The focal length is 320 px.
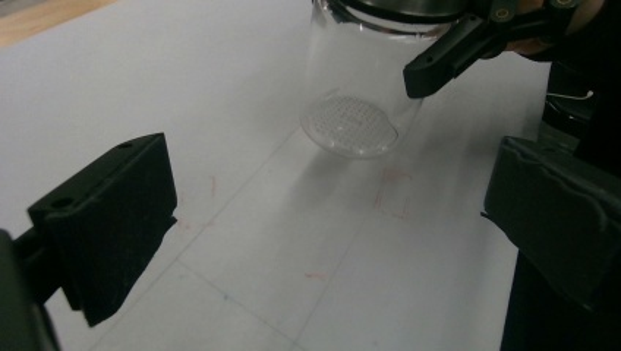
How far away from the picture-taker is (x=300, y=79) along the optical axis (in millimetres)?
335

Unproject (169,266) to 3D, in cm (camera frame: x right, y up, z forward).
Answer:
(-9.2, -5.9, 20.5)

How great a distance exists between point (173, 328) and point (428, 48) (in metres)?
0.20

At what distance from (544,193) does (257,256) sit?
177mm

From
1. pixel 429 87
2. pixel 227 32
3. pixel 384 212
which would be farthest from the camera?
pixel 227 32

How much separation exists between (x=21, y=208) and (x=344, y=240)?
0.747 ft

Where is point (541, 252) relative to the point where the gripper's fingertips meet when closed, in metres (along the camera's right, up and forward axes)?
(0.047, -0.022, -0.037)

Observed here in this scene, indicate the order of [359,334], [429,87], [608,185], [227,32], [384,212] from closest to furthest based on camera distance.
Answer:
[608,185] → [429,87] → [359,334] → [384,212] → [227,32]

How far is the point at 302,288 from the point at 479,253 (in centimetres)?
13.2

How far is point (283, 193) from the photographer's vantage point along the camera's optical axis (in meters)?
0.25

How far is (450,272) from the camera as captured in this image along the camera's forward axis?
220mm

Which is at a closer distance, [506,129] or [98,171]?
[98,171]

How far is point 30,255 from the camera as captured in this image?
56mm

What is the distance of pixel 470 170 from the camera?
281mm

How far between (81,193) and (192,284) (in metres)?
0.16

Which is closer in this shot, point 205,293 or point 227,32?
point 205,293

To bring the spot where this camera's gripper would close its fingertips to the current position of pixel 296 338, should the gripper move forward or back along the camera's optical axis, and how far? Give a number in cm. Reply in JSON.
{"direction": "forward", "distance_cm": 8.0}

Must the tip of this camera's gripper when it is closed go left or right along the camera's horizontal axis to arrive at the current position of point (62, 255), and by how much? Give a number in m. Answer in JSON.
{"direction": "left", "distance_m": 0.049}

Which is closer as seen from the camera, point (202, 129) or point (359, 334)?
point (359, 334)

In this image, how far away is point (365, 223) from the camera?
0.24 meters

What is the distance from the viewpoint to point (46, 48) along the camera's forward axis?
0.33 meters

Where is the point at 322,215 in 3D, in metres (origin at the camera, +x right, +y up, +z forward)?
(0.009, -0.030, 0.239)

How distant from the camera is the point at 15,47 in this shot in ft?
1.08

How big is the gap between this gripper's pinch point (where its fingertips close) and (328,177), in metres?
0.15

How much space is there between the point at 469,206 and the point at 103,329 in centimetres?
26.6

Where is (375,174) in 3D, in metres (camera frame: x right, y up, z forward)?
(0.054, 0.001, 0.266)

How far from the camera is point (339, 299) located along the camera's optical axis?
0.20 meters
